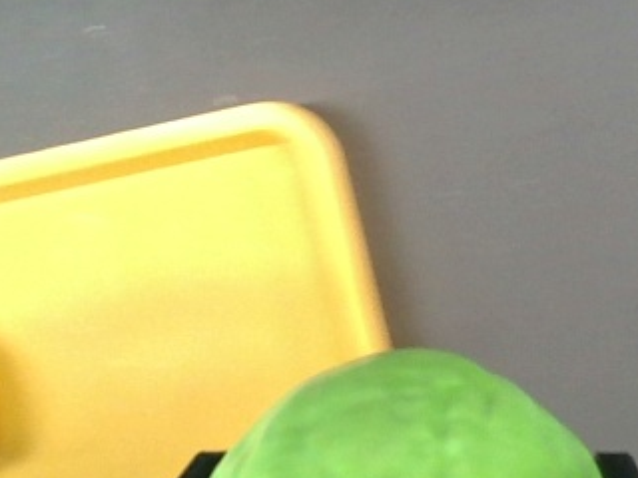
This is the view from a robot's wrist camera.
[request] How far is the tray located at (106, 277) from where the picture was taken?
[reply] 476 mm
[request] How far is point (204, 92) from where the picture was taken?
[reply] 440 mm
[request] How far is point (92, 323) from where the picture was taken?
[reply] 484 mm
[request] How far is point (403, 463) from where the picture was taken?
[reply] 122 mm
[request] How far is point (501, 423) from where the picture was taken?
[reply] 128 mm
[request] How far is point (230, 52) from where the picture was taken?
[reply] 432 mm
